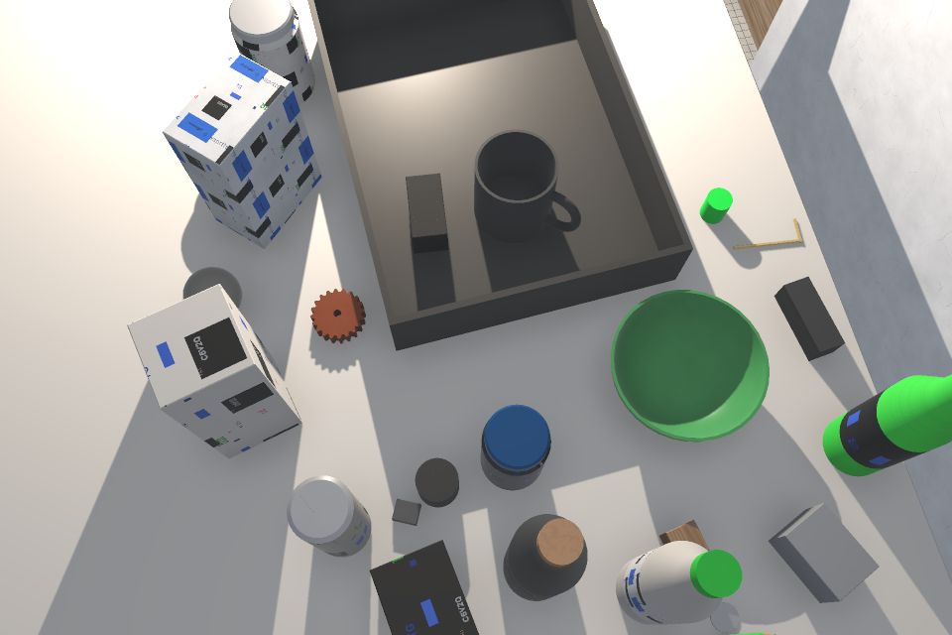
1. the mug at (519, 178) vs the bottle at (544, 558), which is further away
The mug.
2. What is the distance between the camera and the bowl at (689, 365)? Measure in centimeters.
83.3 cm.
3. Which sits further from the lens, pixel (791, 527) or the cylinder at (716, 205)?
The cylinder at (716, 205).
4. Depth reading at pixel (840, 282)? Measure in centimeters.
149.9 cm.
